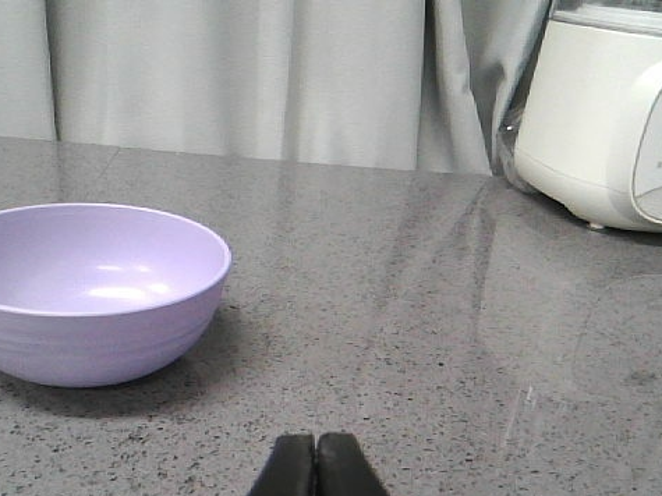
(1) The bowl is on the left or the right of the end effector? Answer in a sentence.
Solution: Measured against the claw, the bowl lies left.
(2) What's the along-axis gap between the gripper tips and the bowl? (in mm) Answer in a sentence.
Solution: The forward distance from the fingertips along the tool axis to the bowl is 250 mm.
